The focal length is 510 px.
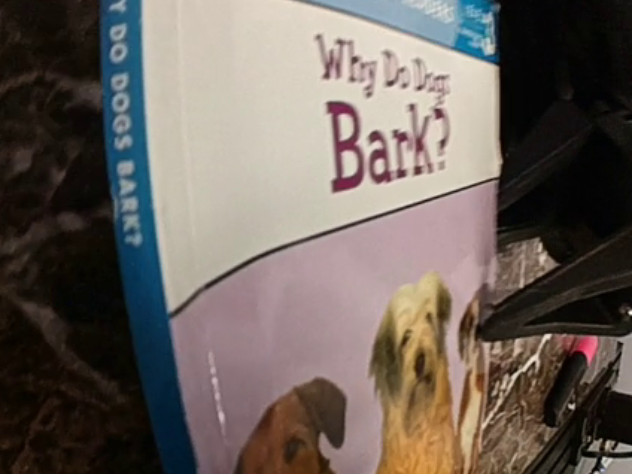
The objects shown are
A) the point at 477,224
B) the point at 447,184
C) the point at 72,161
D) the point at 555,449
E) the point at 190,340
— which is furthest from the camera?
the point at 555,449

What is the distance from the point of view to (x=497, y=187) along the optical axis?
0.180 m

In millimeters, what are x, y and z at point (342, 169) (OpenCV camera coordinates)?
(5, -13, 95)

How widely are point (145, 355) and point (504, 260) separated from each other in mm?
227

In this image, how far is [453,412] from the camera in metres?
0.152

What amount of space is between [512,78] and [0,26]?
0.748 ft

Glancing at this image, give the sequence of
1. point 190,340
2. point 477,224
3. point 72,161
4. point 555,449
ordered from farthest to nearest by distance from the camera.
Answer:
point 555,449 > point 477,224 > point 72,161 > point 190,340

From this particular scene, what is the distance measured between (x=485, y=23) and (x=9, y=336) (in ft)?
0.505

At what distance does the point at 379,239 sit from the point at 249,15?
54 millimetres

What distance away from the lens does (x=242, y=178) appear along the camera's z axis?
75 millimetres

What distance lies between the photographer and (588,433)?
48.5 cm

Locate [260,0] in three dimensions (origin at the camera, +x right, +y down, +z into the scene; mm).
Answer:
(-9, -37, 74)

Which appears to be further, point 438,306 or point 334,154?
point 438,306

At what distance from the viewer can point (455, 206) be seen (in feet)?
0.457

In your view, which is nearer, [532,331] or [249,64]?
[249,64]

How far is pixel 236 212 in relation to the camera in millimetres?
73

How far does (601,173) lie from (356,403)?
0.145 metres

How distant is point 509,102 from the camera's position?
239 mm

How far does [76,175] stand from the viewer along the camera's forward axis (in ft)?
0.302

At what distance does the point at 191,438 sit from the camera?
0.064 meters

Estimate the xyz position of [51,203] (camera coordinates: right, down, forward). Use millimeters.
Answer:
(-50, -7, 88)

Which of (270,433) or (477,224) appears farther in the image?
(477,224)

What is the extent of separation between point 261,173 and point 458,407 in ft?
0.377
